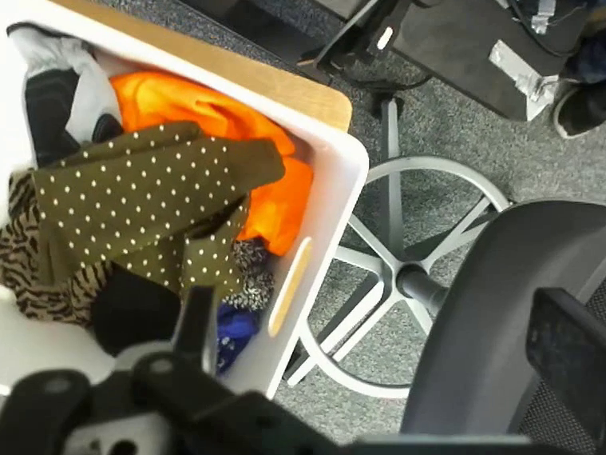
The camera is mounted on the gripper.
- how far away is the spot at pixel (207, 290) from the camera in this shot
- Around 0.147 m
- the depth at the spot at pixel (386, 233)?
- Around 1.230 m
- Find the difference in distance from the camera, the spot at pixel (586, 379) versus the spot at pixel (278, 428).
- Around 0.047 m
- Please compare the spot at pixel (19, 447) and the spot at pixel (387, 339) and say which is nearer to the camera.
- The spot at pixel (19, 447)
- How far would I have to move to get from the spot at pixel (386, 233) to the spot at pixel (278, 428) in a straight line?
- Around 1.154 m
